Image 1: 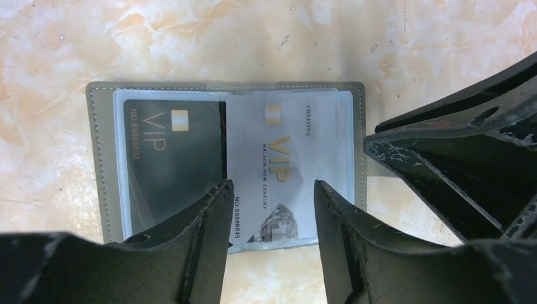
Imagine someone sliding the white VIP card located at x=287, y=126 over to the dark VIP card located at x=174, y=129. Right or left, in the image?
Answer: left
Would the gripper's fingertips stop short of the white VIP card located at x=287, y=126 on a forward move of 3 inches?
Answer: nope
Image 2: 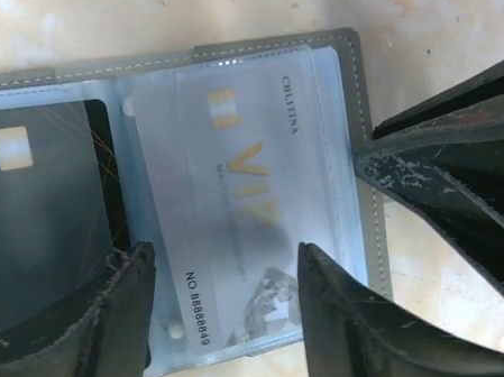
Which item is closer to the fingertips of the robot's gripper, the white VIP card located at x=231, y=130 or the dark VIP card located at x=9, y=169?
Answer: the white VIP card
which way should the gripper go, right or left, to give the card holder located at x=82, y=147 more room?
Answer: right
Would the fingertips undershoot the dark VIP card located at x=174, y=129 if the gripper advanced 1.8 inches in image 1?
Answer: nope
